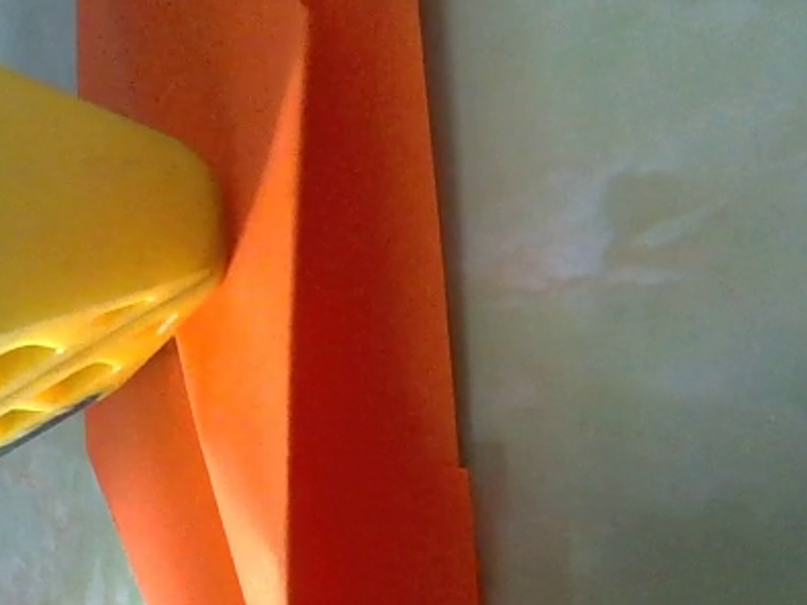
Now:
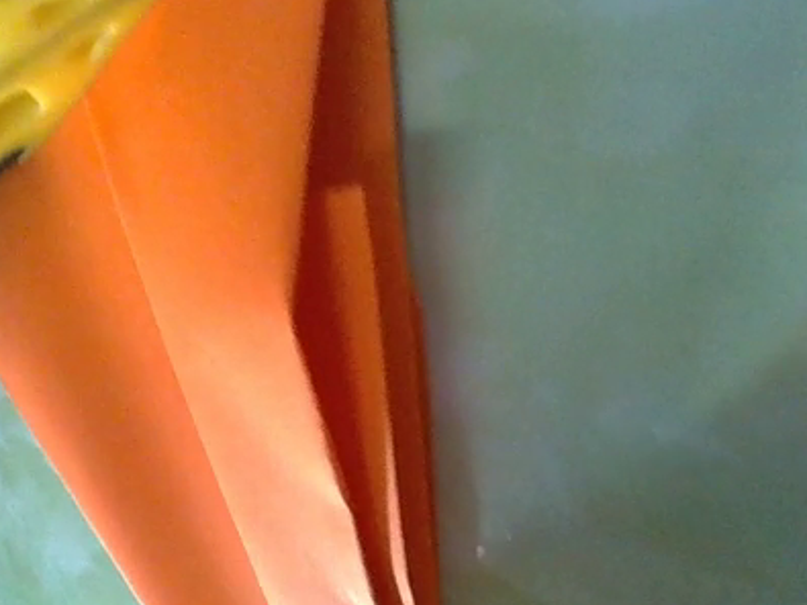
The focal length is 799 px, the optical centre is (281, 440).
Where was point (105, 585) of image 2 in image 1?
out of view
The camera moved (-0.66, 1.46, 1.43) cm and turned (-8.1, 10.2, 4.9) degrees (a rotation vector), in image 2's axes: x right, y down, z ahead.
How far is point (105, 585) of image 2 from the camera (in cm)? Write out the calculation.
In image 1: out of view, so can't triangulate
Depth by eye ≈ 12.3 cm
